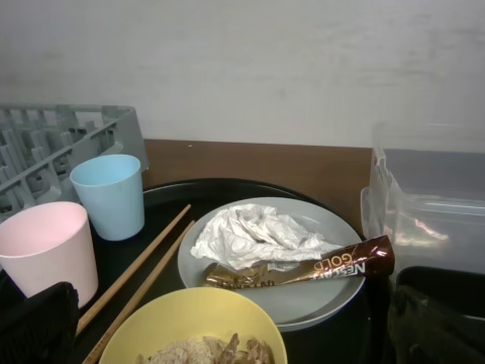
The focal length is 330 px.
If this photo were rotated a full 360 degrees, would the brown wrapper end up to the left or right of the pink cup at (39, 254)? Right
If a reach ended at the brown wrapper instead of the pink cup at (39, 254), which way must the arm go to fix it, left or right? Left
Measuring in pixels up from the bottom edge of the photo, is the brown wrapper at a lesser height than the light blue cup at (100, 190)? Yes
